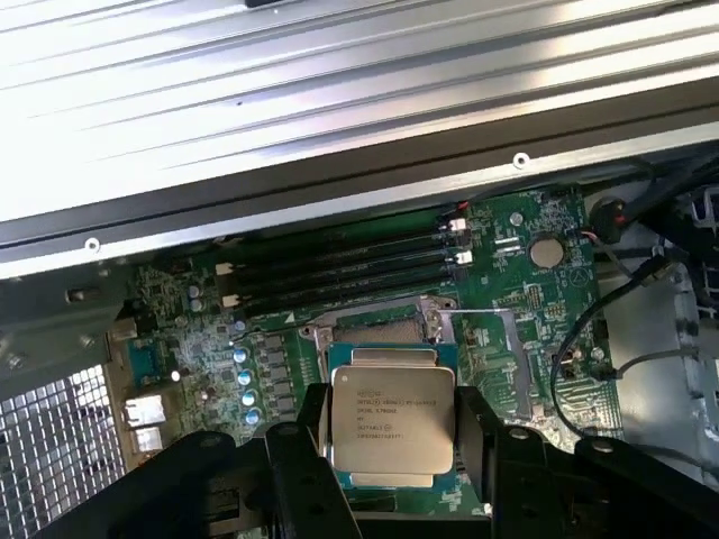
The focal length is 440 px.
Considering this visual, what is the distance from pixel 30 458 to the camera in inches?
11.71

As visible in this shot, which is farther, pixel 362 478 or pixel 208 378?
pixel 208 378

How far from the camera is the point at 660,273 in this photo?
23.7cm

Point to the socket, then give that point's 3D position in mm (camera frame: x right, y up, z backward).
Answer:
(378, 328), at (13, -35, -289)

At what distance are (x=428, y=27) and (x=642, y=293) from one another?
0.232 meters

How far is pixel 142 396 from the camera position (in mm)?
272

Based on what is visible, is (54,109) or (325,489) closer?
(325,489)

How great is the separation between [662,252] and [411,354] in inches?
9.39

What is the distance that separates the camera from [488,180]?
0.445 feet

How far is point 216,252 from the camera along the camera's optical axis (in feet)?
0.958

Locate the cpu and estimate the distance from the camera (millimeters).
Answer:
(390, 418), 137 millimeters

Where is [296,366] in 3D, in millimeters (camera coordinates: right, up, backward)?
(-41, -61, -293)

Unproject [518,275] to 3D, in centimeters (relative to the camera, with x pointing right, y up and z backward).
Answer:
(10.3, -0.1, -28.5)

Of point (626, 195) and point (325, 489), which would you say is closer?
point (325, 489)

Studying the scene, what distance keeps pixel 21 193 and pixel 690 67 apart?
47.3 cm

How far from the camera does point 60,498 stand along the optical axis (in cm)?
31.8

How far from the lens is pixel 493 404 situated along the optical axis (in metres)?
0.288

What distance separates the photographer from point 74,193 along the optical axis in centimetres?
31.7

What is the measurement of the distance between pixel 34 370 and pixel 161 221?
11.7cm
